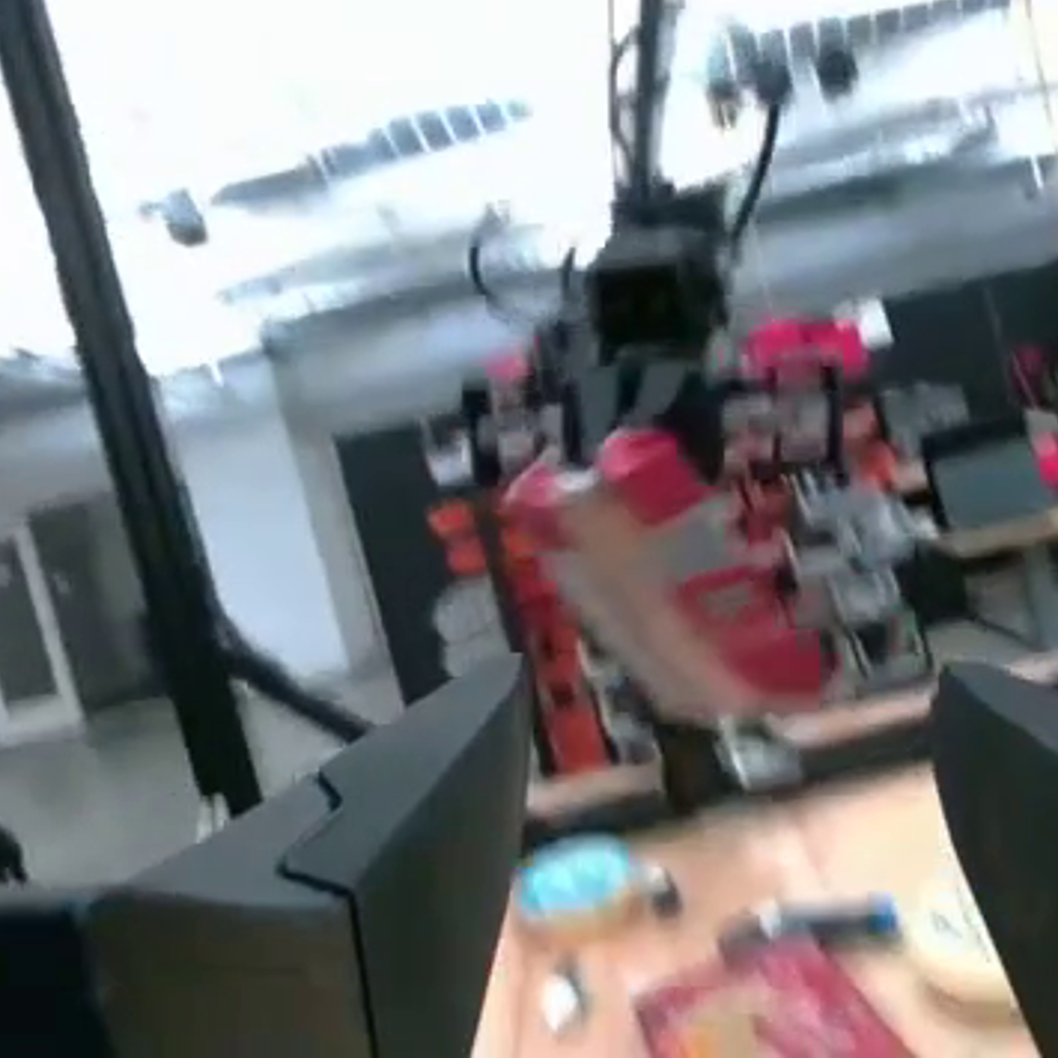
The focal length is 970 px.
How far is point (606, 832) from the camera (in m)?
0.760
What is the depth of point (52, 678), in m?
4.859
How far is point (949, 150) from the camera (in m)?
4.811
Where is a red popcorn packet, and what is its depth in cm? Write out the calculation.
Position in the image: (770, 1002)
Endpoints: (639, 999), (865, 999)
Size in the image = 865 - 639 = 226 px
True size ≈ 11.4 cm
Depth = focal length × true size / size in the image = 970 × 11.4 / 226 = 48.9 cm
